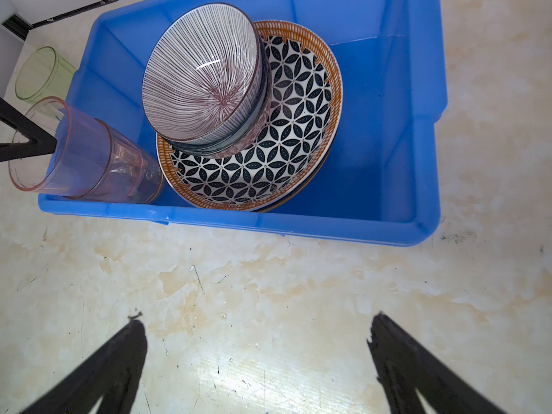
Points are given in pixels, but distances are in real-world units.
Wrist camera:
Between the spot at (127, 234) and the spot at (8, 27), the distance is 680 mm.
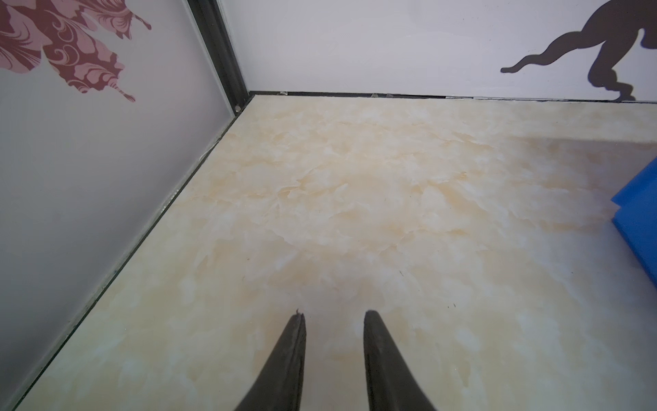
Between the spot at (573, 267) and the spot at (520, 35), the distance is 311 mm.
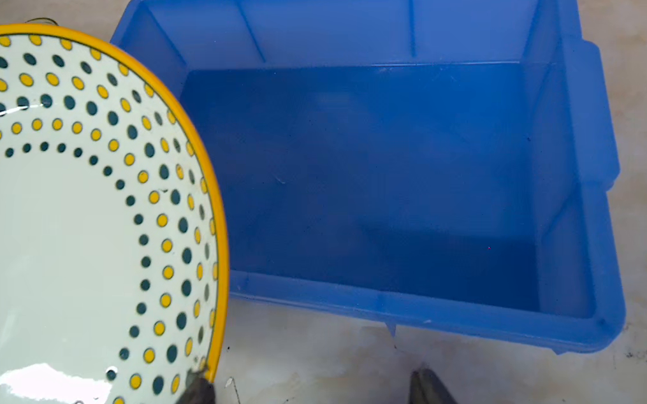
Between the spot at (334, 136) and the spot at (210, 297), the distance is 234 mm.
